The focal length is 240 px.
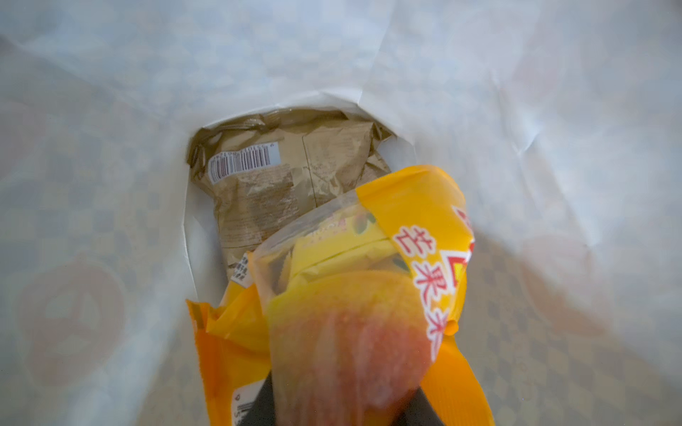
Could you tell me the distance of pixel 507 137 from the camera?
0.140 m

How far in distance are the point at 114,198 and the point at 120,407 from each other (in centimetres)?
10.4

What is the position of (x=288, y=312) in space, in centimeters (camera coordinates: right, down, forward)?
(-1.4, 2.7, 6.8)

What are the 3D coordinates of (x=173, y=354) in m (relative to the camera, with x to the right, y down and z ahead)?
(-0.114, 0.091, 0.165)

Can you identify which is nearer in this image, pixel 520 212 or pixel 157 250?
pixel 520 212

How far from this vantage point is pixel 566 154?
0.119 m

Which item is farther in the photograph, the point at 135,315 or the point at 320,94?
the point at 320,94

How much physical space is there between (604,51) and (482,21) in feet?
0.147

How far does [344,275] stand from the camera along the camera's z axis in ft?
0.233

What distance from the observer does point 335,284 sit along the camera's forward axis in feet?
0.227

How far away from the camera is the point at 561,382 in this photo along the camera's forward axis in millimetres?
133

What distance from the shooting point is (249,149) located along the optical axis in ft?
0.644

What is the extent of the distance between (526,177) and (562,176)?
1.7cm

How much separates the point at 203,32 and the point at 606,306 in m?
0.227

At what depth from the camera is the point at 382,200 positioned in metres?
0.092

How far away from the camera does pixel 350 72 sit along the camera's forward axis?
0.164 m

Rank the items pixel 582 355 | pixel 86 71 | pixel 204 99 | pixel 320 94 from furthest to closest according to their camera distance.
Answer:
pixel 320 94 > pixel 204 99 > pixel 582 355 > pixel 86 71
